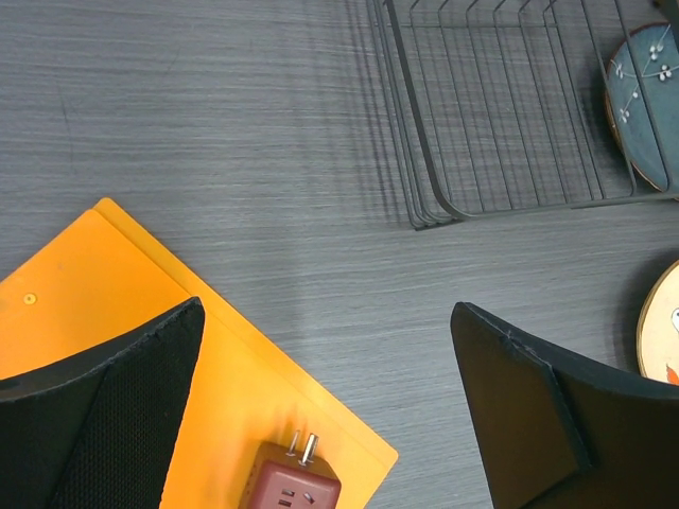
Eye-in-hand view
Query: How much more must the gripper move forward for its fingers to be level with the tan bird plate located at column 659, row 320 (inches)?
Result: About 4.9 in
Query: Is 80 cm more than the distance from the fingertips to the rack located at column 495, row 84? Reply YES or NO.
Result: YES
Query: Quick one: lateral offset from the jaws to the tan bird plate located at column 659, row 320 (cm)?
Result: 31.7 cm to the right
